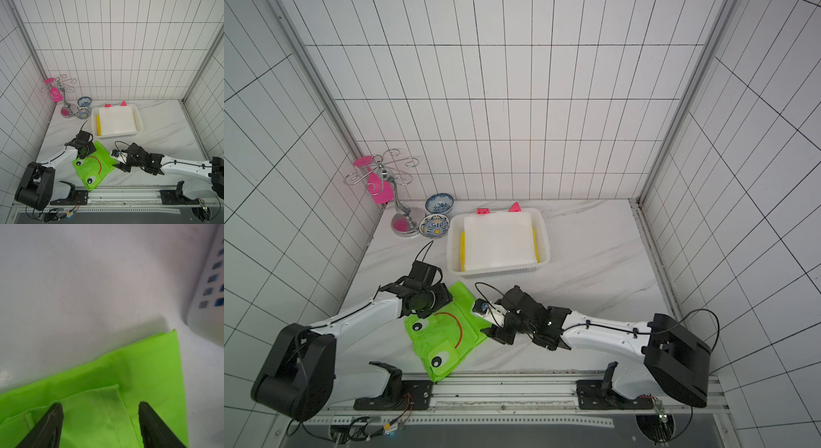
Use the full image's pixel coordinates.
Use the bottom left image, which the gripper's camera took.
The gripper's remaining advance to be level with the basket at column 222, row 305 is 0.028 metres.
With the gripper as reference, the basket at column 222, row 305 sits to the right.
